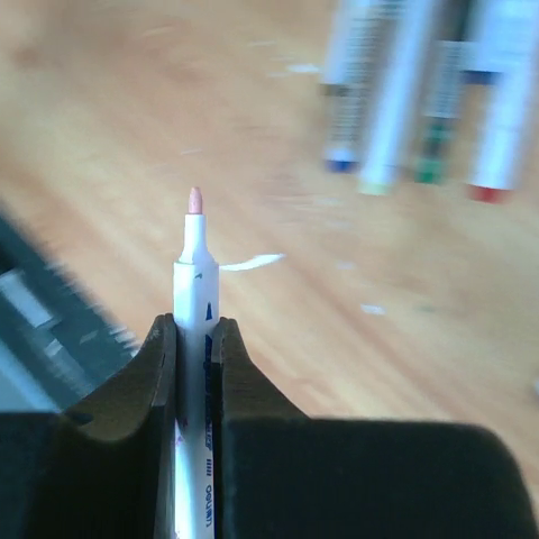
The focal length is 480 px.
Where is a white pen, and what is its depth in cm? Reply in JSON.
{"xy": [402, 64], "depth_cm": 20.8}
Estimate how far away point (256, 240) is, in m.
0.273
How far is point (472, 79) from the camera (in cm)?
20.2
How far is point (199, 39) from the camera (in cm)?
26.0
